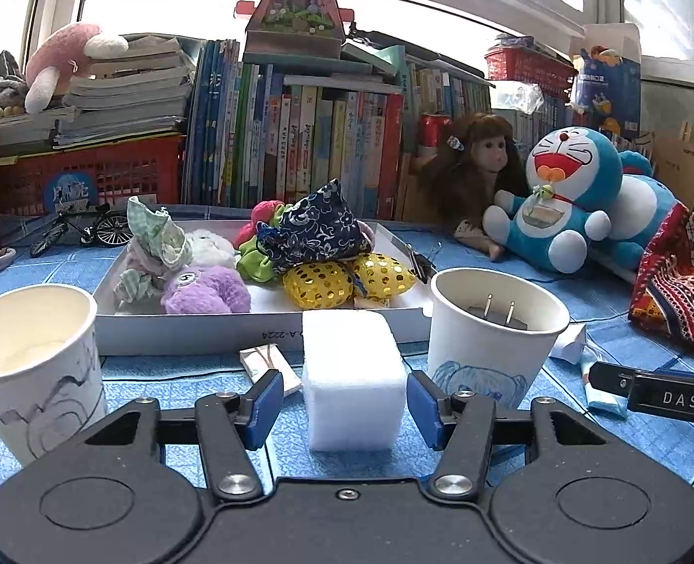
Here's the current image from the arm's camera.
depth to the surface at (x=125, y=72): 41 centimeters
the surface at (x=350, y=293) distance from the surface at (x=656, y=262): 42 centimeters
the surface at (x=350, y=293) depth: 32 centimeters
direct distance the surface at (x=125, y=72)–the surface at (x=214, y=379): 49 centimeters
